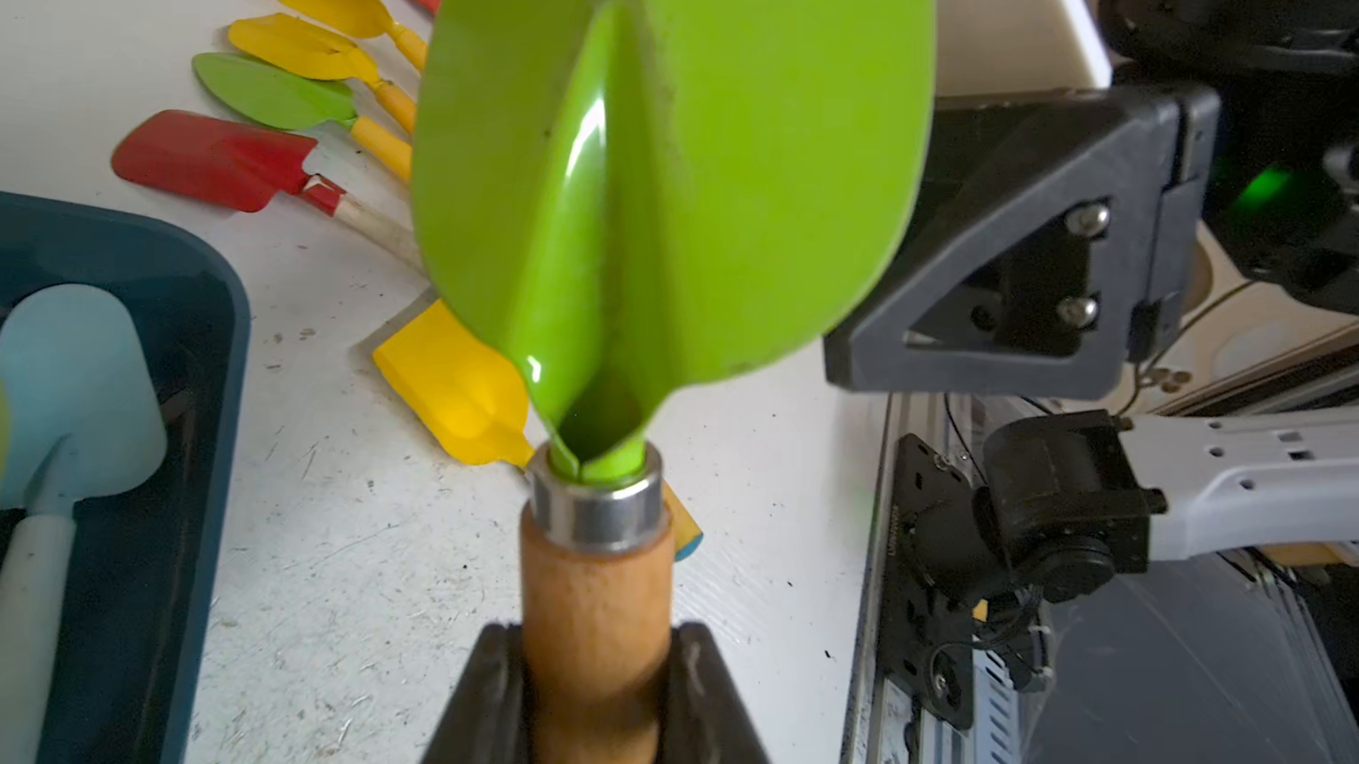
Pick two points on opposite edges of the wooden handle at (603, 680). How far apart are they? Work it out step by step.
Real size ≈ 1.7 cm
Edges: (531, 680), (663, 680)
Size in pixels = 663 - 531 = 132 px
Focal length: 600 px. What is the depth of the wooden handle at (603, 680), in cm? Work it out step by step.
Distance = focal length * real size / size in pixels = 600 * 1.7 / 132 = 7.7 cm
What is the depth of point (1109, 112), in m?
0.128
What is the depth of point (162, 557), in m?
0.248
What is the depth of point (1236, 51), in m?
0.176
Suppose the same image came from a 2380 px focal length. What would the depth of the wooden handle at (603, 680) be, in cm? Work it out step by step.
Distance = focal length * real size / size in pixels = 2380 * 1.7 / 132 = 30.7 cm
